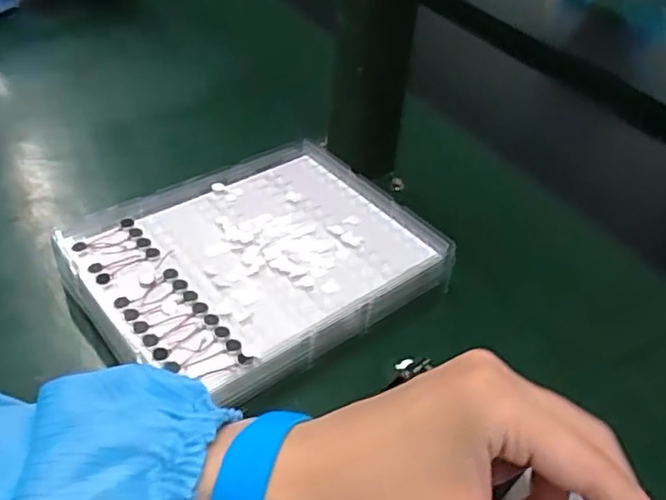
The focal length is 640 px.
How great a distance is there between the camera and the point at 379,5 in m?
0.449

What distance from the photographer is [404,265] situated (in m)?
0.418

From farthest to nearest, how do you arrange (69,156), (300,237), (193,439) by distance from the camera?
(69,156), (300,237), (193,439)

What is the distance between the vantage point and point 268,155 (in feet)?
1.656

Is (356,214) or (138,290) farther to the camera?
(356,214)

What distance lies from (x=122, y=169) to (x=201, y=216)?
18.9 centimetres

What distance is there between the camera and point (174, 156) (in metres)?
0.608

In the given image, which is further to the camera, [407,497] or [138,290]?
[138,290]

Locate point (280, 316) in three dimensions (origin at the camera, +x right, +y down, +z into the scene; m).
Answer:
(-0.031, 0.040, 0.385)

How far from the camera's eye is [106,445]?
0.229 metres

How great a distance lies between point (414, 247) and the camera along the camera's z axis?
1.453ft

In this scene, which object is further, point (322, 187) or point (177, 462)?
point (322, 187)

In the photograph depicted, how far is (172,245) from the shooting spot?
16.58 inches

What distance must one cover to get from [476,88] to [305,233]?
0.516 m

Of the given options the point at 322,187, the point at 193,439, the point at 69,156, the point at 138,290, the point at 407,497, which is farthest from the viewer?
the point at 69,156

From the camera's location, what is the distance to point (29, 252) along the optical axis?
1.515 ft

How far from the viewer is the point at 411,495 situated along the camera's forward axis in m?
0.213

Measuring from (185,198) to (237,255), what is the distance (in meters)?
0.076

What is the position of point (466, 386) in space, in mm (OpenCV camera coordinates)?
(46, 47, 221)

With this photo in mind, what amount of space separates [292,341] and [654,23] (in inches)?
51.77

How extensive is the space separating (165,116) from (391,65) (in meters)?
0.222

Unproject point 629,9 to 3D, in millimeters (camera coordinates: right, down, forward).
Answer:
(623, -506, 1350)

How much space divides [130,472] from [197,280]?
0.620ft
